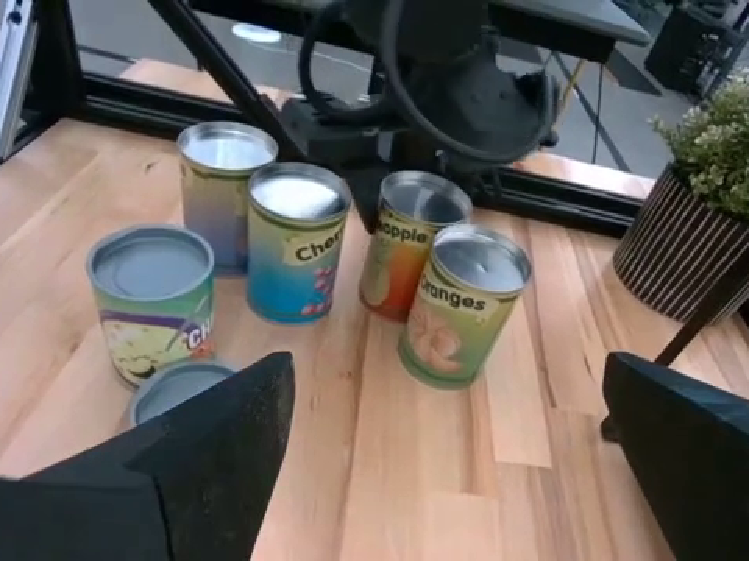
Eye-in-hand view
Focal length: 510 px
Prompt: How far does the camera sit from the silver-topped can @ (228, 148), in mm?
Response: Maybe 356 mm.

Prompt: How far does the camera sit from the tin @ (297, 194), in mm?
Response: Maybe 338 mm.

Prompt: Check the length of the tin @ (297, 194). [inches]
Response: 4.5 in.

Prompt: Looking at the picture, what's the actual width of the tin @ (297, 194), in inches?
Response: About 2.4 in across.

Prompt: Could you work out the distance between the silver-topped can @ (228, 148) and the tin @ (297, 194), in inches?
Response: Roughly 2.6 in in a straight line.

